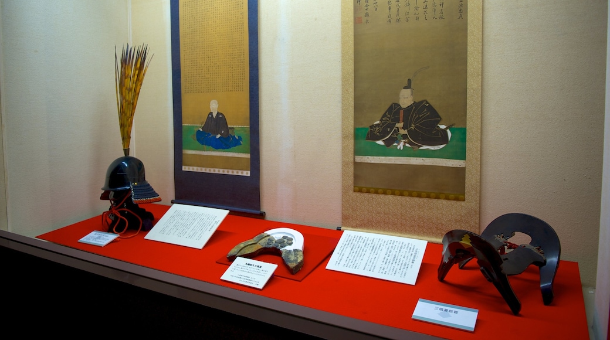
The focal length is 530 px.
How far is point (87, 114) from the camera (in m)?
2.740
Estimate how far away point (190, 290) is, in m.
1.708
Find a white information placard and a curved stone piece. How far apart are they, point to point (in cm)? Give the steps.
White information placard: pixel (379, 256), depth ≈ 202.3 cm
Curved stone piece: pixel (274, 246), depth ≈ 210.3 cm
Gap in the image plane ≈ 40.5 cm
Depth gap = 210.3 − 202.3 = 8.0 cm
Total distance = √(gap in the image plane² + depth gap²) = √(40.5² + 8.0²) = 41.3 cm
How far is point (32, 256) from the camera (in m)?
2.085
